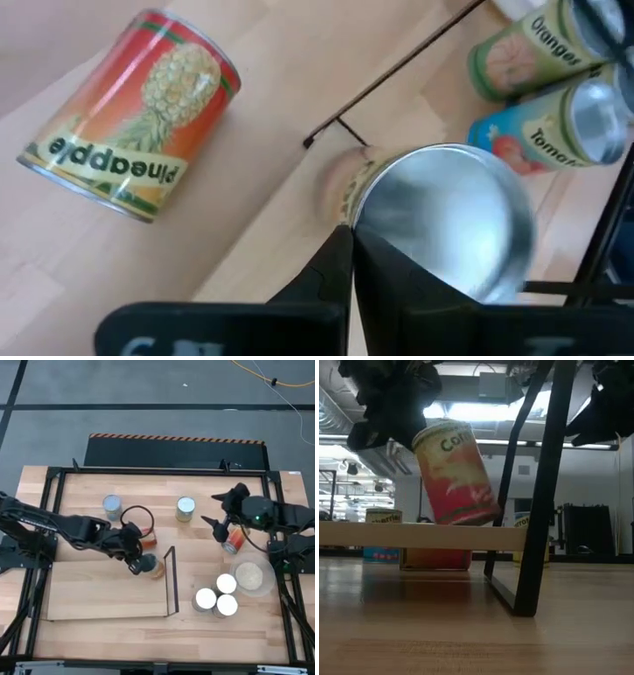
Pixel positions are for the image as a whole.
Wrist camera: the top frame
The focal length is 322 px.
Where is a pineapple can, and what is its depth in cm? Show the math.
Position in the image: (130, 128)
Opposite edges: (81, 194), (192, 27)
Span in the image = sqrt((192 - 81)^2 + (194 - 27)^2) = 201 px
True span ≈ 9.8 cm
Depth = focal length * true span / span in the image = 322 * 9.8 / 201 = 15.7 cm
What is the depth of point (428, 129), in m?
0.304
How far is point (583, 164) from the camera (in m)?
0.242
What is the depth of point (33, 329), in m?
0.179
